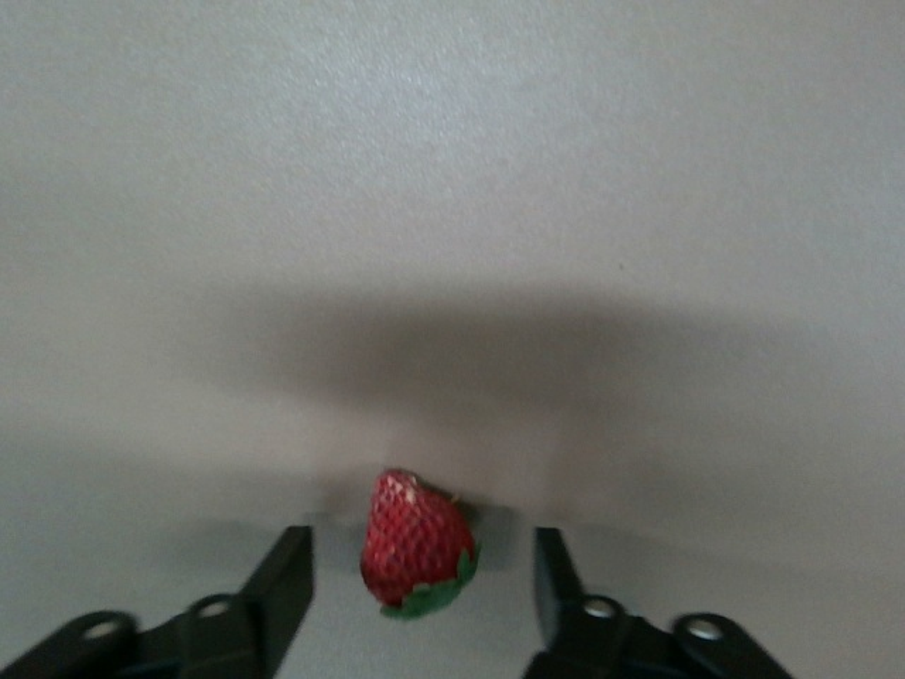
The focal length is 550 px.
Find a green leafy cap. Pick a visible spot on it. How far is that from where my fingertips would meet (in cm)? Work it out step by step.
Where the fingertips would meet: at (422, 553), depth ≈ 16.4 cm
Green leafy cap: at (427, 600), depth ≈ 13.7 cm
Forward = object depth - fingertip depth = 13.7 - 16.4 = -2.7 cm
Right of the fingertips ≈ 0.3 cm
Down from the fingertips ≈ 0.2 cm
Straight-line distance = sqrt(forward^2 + right^2 + down^2) = sqrt((-2.7)^2 + 0.3^2 + 0.2^2) = 2.7 cm
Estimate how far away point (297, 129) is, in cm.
13.6
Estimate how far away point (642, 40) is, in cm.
13.0
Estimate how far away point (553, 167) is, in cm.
13.7
